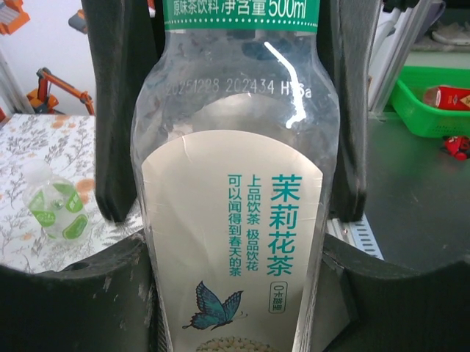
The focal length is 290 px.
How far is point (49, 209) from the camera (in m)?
0.418
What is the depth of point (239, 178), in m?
0.073
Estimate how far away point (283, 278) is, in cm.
8.6
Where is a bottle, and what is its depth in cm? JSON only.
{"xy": [236, 125], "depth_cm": 6.9}
